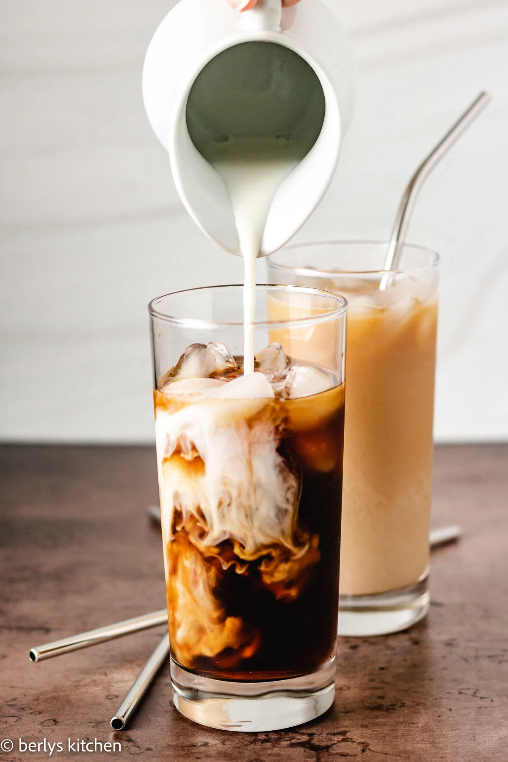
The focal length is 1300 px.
- How far is the bent metal straw located at 421,180 located from the tall drinking glass located at 249,502 in inches? Number only.
= 6.4
- How wide should I open the fingers to get around the bent metal straw located at 421,180 in inches? Number only.
= 0.2
- Judging by the image, how wide do you think the tall drinking glass located at 249,502 is in inches? Number only.
= 2.4
- How long is the tall drinking glass located at 249,502 physically in inches? Number only.
= 6.0
- what length is the second tall glass located at 381,424
Give it in inches. Number only.
= 6.0
